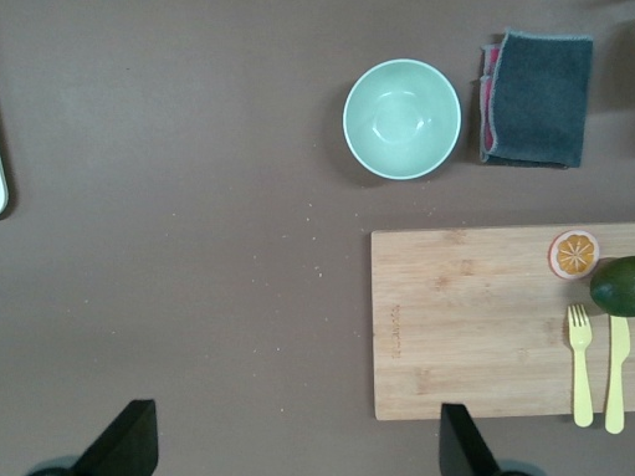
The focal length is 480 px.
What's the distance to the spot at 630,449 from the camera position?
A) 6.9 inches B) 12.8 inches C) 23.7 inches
C
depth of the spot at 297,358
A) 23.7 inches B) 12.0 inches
A
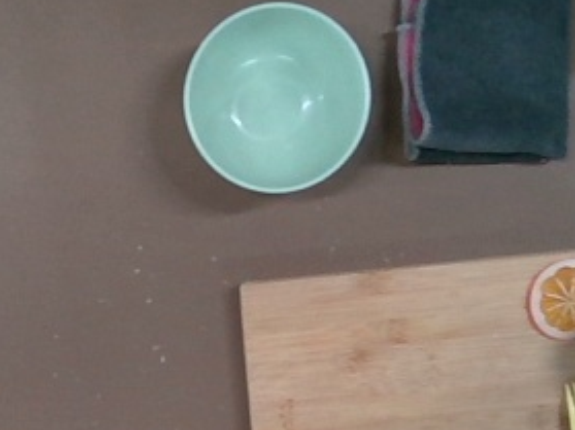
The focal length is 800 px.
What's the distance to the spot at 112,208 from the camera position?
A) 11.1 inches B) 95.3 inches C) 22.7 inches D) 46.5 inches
C
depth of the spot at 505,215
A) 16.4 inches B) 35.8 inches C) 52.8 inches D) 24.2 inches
D
